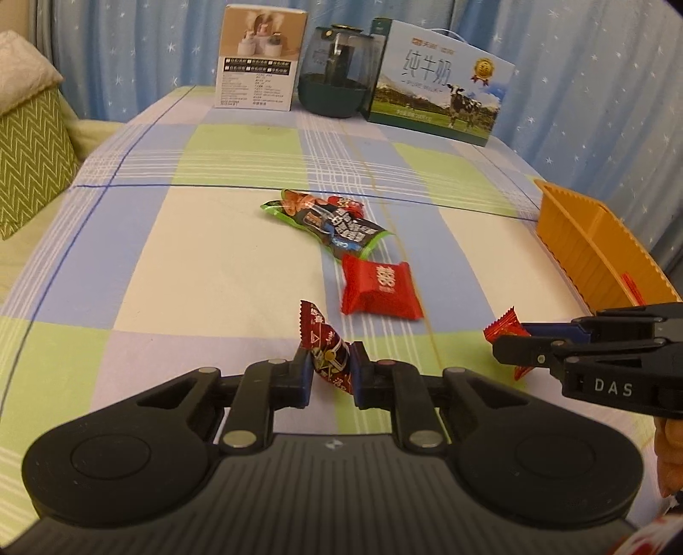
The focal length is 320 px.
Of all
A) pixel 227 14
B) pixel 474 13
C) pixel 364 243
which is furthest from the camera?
pixel 474 13

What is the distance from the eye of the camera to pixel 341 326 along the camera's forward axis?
0.703 feet

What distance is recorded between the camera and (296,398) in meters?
0.093

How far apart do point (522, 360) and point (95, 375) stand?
25.9 cm

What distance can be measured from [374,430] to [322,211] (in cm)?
17.2

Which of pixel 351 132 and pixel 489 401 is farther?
pixel 351 132

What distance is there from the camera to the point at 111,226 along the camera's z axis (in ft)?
0.769

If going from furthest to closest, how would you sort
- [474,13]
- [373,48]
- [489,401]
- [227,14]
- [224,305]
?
[474,13] → [373,48] → [227,14] → [224,305] → [489,401]

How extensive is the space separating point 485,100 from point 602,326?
21.12 inches

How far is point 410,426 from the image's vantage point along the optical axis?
0.065 m

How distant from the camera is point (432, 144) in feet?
1.695

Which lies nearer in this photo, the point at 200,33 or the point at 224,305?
the point at 224,305

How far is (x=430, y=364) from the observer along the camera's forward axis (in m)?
0.205

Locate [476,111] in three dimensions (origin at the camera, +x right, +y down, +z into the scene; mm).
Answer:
(285, -318, 537)

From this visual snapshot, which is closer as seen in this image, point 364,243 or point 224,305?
point 224,305

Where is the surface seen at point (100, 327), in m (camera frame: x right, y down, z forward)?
(-0.156, 0.038, 0.170)

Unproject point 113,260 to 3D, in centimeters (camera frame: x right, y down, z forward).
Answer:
(-17.5, -0.8, 21.1)

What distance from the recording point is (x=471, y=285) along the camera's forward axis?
272 millimetres

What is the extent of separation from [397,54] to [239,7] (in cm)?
27.5

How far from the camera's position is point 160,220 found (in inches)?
9.91

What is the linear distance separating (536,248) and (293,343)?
32.8 centimetres

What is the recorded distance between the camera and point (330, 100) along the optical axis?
48.6cm

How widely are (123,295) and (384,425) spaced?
0.195 m
